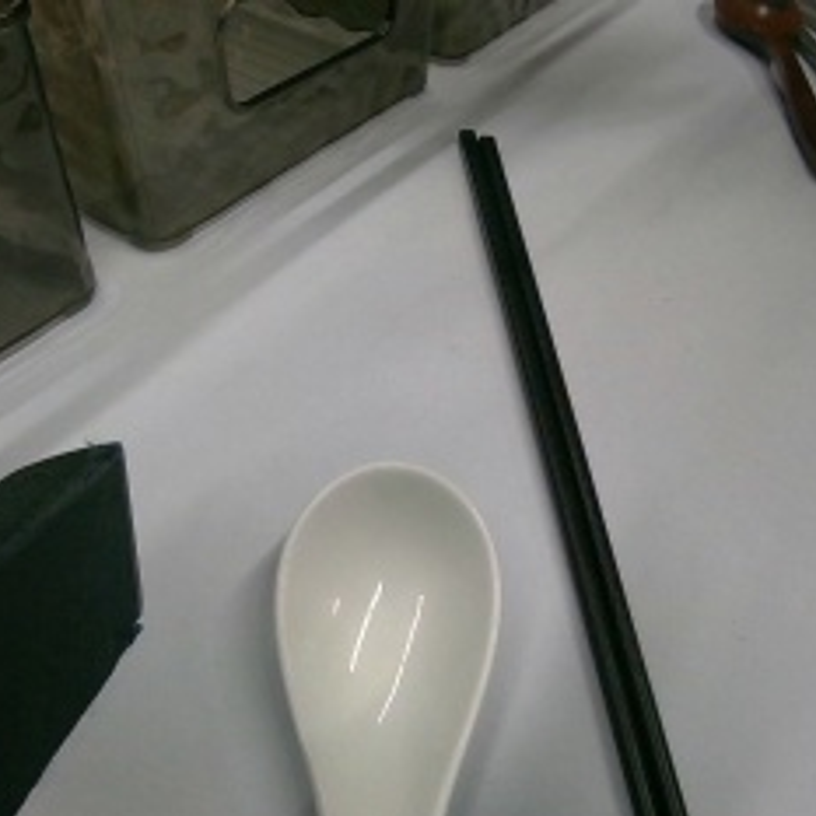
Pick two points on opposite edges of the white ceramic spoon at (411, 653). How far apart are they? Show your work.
Physical span ≈ 3.8 cm
Endpoints: (281, 653), (492, 653)
Apparent span = 492 - 281 = 211 px
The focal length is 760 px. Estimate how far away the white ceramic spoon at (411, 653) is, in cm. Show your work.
Distance = focal length * physical span / apparent span = 760 * 3.8 / 211 = 13.7 cm
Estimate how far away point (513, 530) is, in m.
0.174
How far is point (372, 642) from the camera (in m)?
0.139
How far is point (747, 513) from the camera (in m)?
0.184
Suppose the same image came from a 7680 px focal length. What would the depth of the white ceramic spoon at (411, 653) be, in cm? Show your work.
Distance = focal length * physical span / apparent span = 7680 * 3.8 / 211 = 138.3 cm
